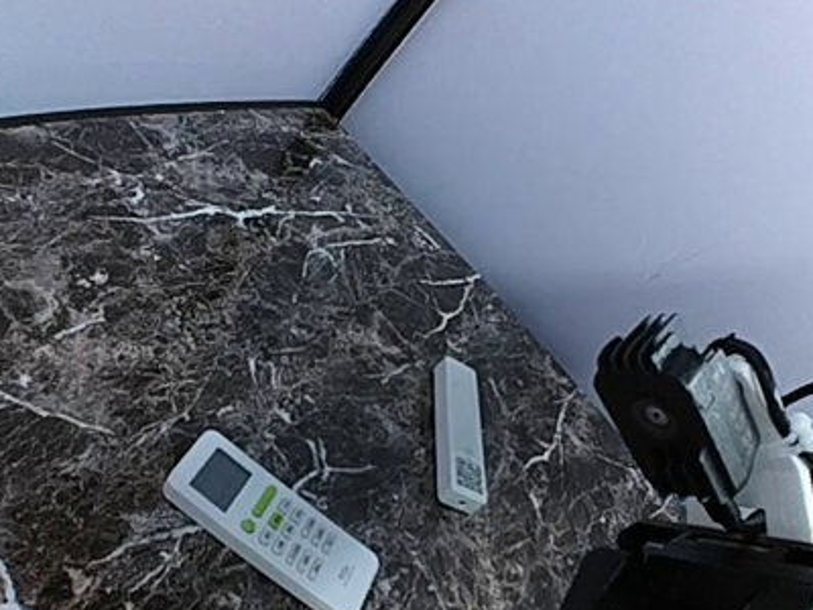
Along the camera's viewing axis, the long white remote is 15.3in out.
